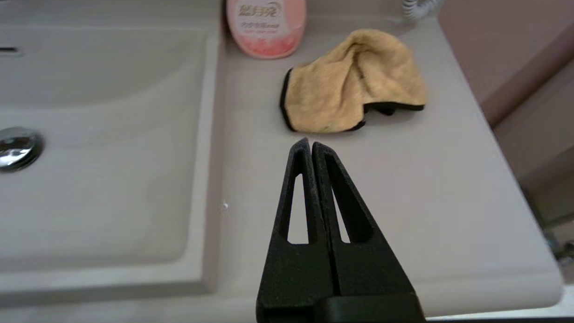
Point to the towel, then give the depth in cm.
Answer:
[351,85], 36.8 cm

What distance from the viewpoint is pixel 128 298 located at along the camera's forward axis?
0.265m

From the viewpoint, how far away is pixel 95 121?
0.440 metres

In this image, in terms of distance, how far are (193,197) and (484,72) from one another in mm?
654

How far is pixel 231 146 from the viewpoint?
36.5 cm

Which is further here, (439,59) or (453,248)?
(439,59)

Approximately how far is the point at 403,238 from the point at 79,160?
422 millimetres

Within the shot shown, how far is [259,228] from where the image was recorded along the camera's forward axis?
0.311 meters

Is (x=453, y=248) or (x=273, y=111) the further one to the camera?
(x=273, y=111)

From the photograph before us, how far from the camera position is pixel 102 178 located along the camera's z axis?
38.5 centimetres

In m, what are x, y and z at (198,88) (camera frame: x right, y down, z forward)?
(-0.103, -0.086, 0.353)

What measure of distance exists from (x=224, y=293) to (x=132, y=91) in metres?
0.325

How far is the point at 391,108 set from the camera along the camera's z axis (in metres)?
0.377

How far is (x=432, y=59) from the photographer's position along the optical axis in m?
0.449

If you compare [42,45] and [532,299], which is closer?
[532,299]

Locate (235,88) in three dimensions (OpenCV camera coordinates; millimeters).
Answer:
(-70, -99, 412)

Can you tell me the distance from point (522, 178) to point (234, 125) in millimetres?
747

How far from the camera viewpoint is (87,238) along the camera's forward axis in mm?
340
